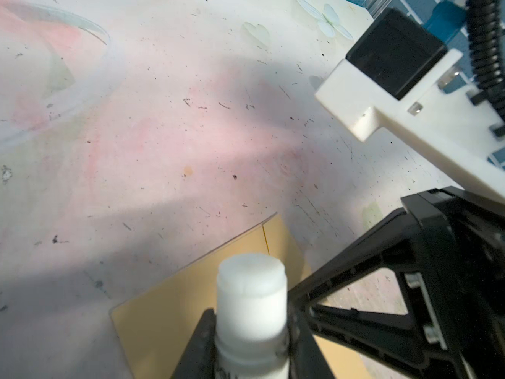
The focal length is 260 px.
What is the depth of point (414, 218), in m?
0.110
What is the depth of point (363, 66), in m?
0.115
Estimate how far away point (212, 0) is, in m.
0.273
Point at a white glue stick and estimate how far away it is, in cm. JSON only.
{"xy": [252, 301], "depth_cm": 7.3}
